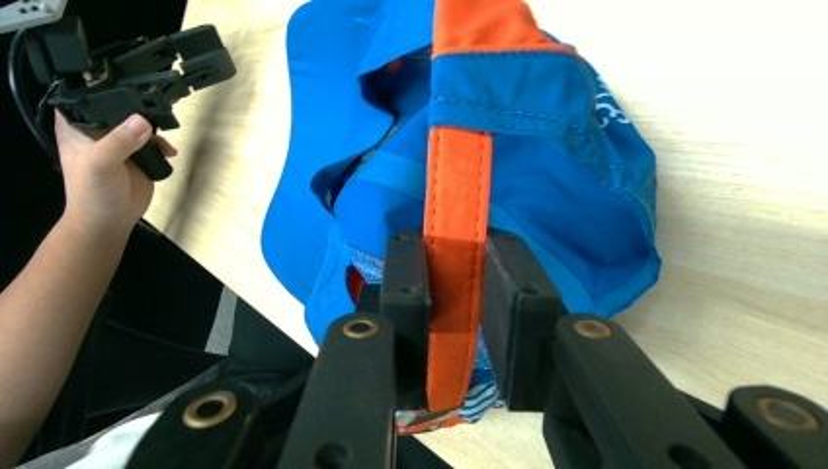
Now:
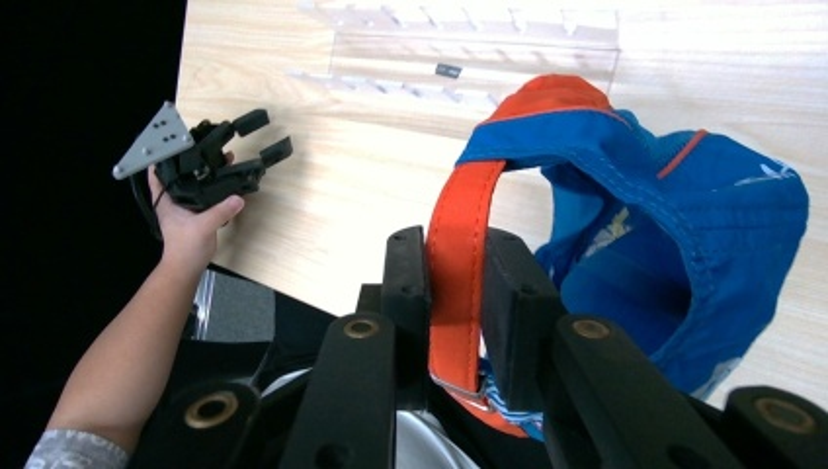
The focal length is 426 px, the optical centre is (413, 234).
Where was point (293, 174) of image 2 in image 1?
[247, 114]
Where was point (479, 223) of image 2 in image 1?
moved
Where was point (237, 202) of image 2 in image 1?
[139, 125]
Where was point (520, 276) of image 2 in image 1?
on the gripper
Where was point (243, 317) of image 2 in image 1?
hidden
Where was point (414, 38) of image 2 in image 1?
out of view
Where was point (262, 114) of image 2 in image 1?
[216, 31]
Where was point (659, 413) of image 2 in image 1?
on the gripper
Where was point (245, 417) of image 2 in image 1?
on the gripper
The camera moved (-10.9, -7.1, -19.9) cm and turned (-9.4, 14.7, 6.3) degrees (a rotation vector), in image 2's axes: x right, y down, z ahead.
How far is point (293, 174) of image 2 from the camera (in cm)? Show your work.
In image 1: (247, 114)
Lens distortion: small
Without the rotation = (247, 114) rotated by (9.4, -14.7, -6.3) degrees = (66, 38)
Parallax in x = 66 − 293 = -227 px
Pixels from centre = 66 − 413 = -347 px
Depth = (focal length × move right − pixels from centre × move ahead) ÷ parallax = (426 × (-10.9) − (-347) × (-19.9)) ÷ (-227) = (-4643.4 − 6905.3) ÷ (-227) = -11548.7 ÷ (-227) = 50.9 cm
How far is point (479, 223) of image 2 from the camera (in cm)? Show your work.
In image 1: it moved, so can't triangulate
Depth by eye ≈ 10.3 cm
